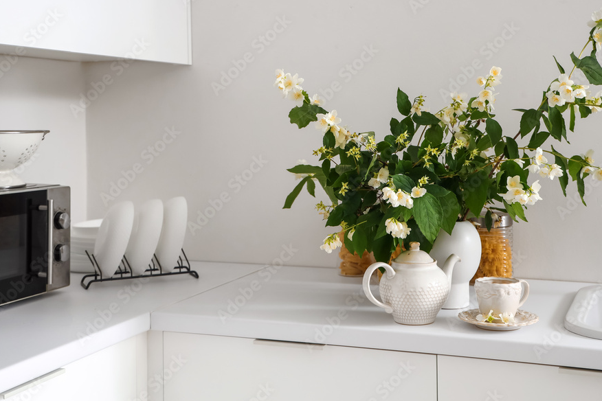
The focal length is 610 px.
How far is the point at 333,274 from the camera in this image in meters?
1.59

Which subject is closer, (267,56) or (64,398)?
(64,398)

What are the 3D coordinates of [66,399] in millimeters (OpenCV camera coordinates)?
(-395, 334, 1025)

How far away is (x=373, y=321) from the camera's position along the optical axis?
45.0 inches

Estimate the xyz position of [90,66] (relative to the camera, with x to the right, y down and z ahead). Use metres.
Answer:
(-0.65, -0.41, 1.87)

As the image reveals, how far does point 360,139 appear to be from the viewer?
4.01 ft

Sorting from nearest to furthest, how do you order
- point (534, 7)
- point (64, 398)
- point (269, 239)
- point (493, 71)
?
point (64, 398) → point (493, 71) → point (534, 7) → point (269, 239)

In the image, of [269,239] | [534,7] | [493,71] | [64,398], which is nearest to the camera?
[64,398]

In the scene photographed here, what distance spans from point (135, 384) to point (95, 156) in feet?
2.99

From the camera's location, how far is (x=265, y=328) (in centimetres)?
115

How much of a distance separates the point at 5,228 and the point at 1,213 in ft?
0.10

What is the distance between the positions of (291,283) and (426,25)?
729mm

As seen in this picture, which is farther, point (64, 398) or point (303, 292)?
point (303, 292)

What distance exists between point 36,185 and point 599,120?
1297mm

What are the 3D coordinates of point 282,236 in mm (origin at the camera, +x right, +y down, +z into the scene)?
(-51, 101, 1713)

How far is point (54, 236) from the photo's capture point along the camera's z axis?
4.26ft

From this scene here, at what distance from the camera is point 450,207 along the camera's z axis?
44.6 inches

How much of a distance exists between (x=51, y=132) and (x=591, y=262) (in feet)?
4.83

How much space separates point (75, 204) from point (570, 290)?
1400 millimetres

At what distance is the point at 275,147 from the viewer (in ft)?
5.57

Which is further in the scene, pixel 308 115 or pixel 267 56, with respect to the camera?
pixel 267 56

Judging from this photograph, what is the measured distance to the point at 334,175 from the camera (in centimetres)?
124

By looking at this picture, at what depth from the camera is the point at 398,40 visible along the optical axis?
1567 millimetres
